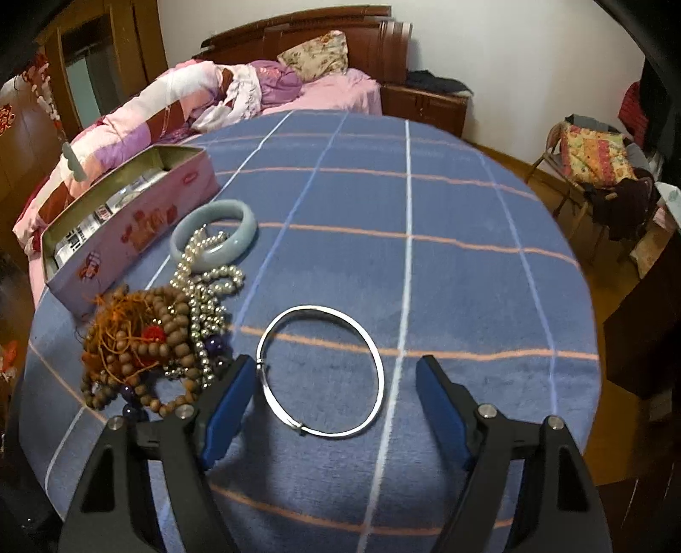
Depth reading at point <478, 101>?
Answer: 1255 mm.
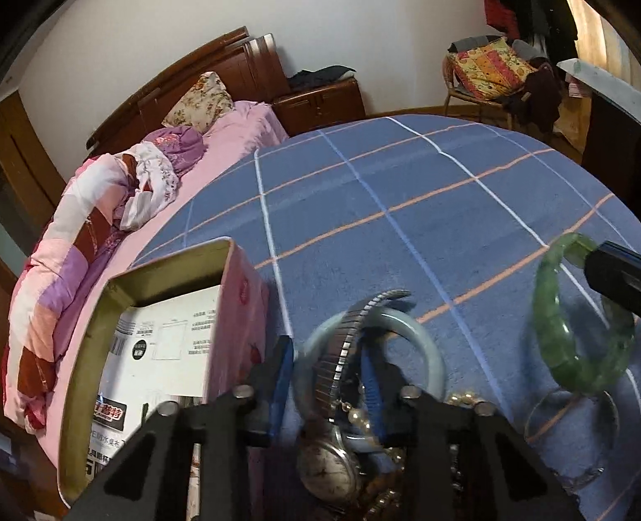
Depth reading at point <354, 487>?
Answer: 70 mm.
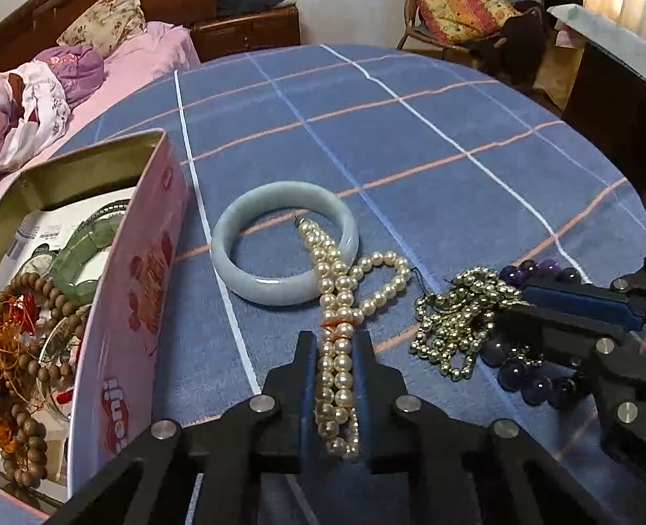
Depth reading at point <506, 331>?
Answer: 118 mm.
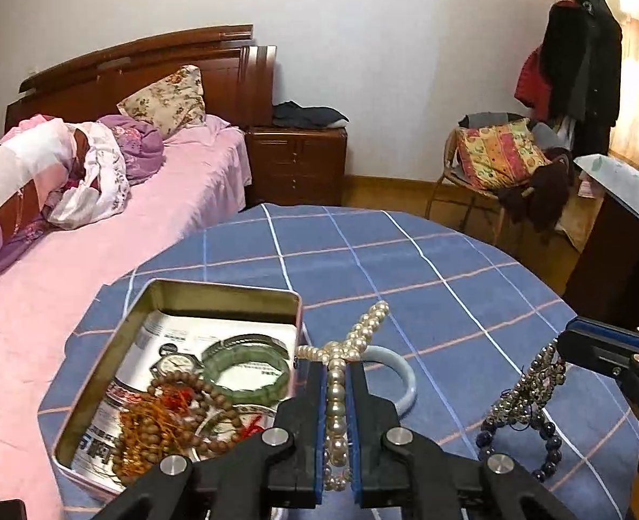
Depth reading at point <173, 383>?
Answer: 219 mm.
